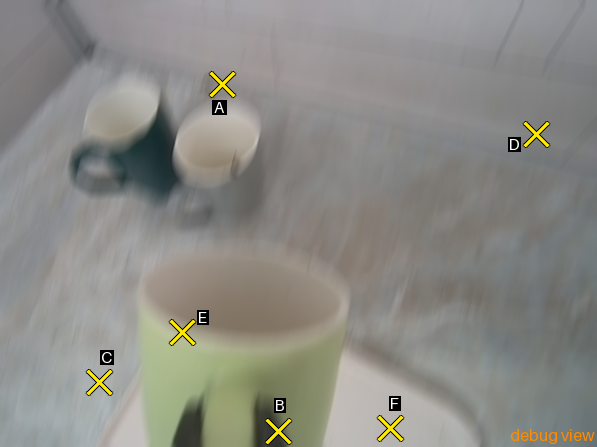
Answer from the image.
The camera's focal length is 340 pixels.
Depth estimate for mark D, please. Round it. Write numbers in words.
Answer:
Forty-one centimetres.
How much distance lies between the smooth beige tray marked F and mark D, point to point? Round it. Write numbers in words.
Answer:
Thirty-two centimetres.
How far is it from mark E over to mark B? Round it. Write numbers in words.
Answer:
Four centimetres.
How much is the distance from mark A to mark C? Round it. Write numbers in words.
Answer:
Forty-one centimetres.
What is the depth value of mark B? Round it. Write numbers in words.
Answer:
Eight centimetres.
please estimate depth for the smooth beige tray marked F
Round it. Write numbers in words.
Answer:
Twenty-nine centimetres.
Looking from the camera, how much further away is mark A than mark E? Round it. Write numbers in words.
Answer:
Forty-one centimetres.
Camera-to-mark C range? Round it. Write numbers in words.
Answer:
Thirty centimetres.
